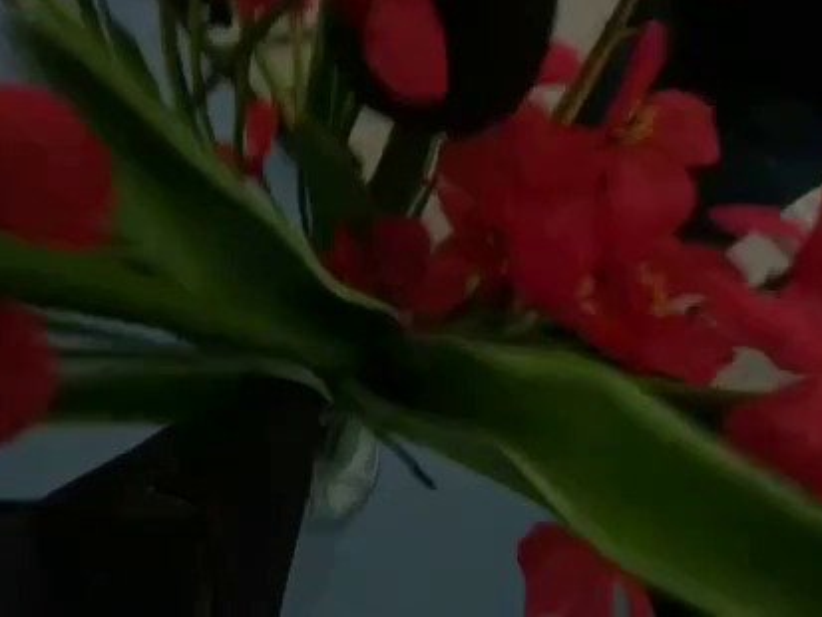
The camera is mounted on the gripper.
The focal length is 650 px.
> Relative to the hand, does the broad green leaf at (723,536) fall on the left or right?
Right
